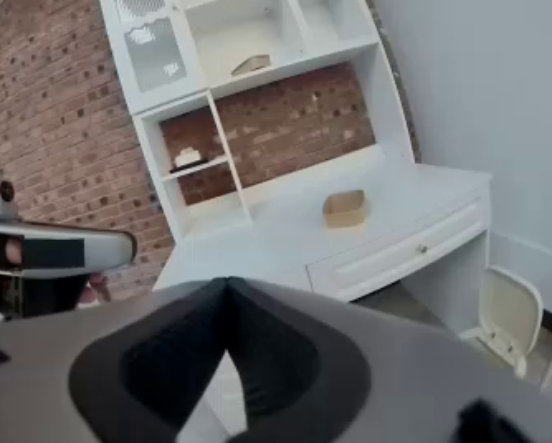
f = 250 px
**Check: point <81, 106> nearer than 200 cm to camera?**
yes

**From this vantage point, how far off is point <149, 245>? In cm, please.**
about 120.6 cm

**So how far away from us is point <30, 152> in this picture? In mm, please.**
about 921 mm

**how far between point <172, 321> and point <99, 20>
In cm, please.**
about 149.3 cm

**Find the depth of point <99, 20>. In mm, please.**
about 779 mm

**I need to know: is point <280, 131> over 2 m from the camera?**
no

